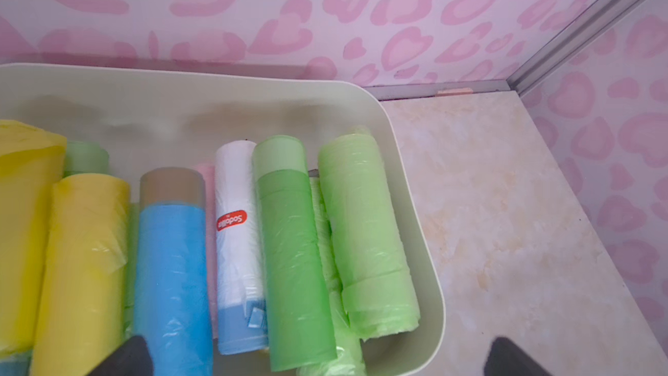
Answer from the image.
Q1. If the camera image is displayed rotated a half-turn, which side, right or left, would the pale green roll at pixel (370, 237) be on relative to the white roll at pixel (238, 237)?
Options: left | right
A1. left

Q2. Of the two upright gridlines in a rule-of-thirds overlay, which one, left or right, is more distant from the blue roll at pixel (172, 305)?
Options: right | left
A2. right

Q3. Would the left arm have the shorter reach to the storage box at pixel (157, 88), if arms stood at the photo's left and right edges?
Options: no | yes
A3. yes

Q4. If a robot asked for the item further right, in the camera's view, chose wrongly, which did it take, the blue roll at pixel (172, 305) or the pale green roll at pixel (370, 237)?
Options: the pale green roll | the blue roll
A4. the blue roll

